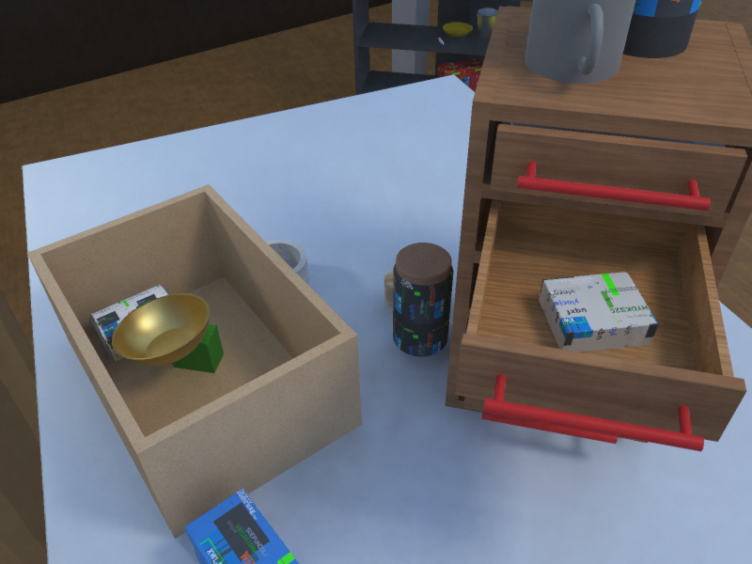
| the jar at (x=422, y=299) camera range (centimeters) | 87.2 |
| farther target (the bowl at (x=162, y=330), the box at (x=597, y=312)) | bowl |
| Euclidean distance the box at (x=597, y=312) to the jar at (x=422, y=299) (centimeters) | 31.1 |
